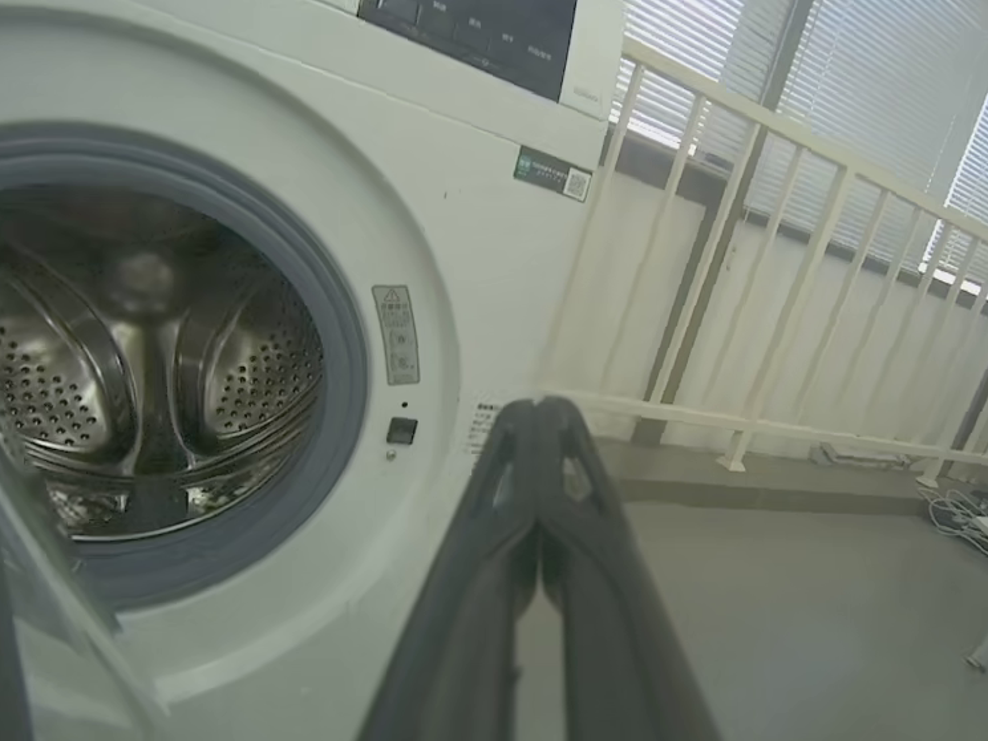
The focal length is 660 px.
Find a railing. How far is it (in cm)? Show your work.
Location: (825, 377)
Edges: (717, 447), (863, 162)
Span in pixels = √((863 − 717)² + (447 − 162)²) = 320 px
Real span ≈ 91.6 cm
Distance from the camera = focal length × real span ÷ span in pixels = 660 × 91.6 ÷ 320 = 188.9 cm
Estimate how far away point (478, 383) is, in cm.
49.8
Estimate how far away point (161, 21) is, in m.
0.34
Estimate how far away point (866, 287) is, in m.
1.99
